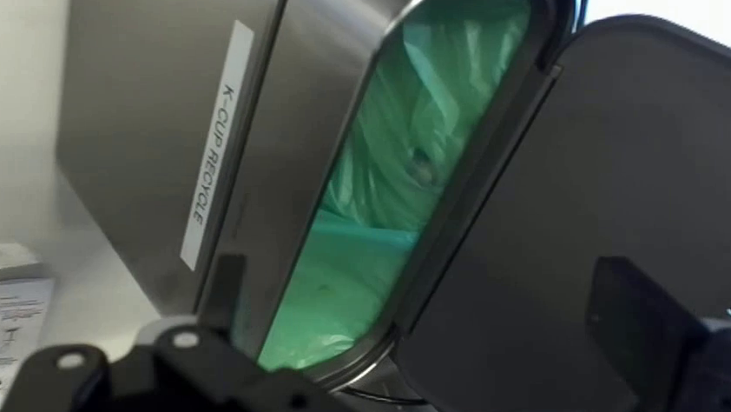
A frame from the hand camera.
Give the depth of the lid located at (639,199) relative to the camera. Report lengths in mm.
280
Give the depth of the green liner located at (336,286) relative to the camera. Report lengths in mm.
371
Give the depth of pixel (621,135) relative to the camera. Report lengths in mm.
274
Give the depth of pixel (471,221) relative to the camera. Report lengths in mm.
319
